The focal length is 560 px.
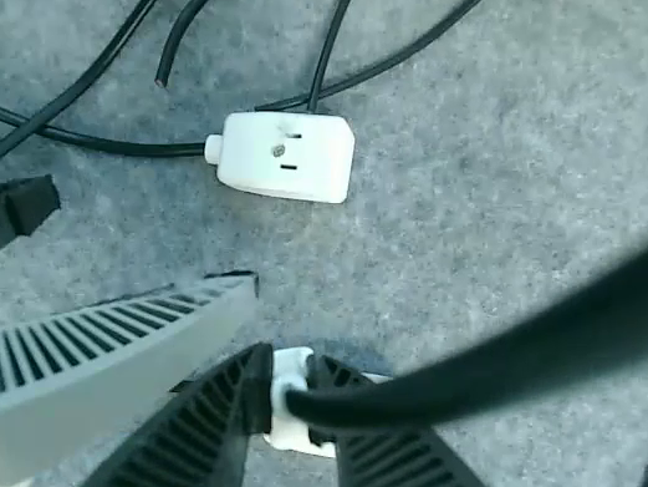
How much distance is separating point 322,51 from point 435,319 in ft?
0.386

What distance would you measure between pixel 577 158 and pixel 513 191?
28mm

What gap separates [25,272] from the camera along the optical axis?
0.236 meters

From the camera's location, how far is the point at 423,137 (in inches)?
8.94

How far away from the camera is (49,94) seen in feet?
0.793

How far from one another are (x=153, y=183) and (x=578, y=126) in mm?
173

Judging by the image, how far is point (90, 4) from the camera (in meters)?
0.243

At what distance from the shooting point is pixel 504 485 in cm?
21.3

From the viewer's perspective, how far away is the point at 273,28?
235mm

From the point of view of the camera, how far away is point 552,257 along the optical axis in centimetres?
21.9

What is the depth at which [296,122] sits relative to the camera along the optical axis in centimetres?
20.6

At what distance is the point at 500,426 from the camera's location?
0.215 m

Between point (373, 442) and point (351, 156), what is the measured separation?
135mm

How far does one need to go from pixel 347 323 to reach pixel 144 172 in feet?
0.344

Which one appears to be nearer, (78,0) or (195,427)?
(195,427)

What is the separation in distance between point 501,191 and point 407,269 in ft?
0.160

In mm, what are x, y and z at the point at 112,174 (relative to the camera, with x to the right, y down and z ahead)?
(-88, -28, 236)

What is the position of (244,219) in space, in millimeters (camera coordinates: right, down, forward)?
(-33, -10, 230)

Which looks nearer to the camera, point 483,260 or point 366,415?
point 366,415

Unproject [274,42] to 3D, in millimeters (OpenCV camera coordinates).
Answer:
(-21, -83, 235)
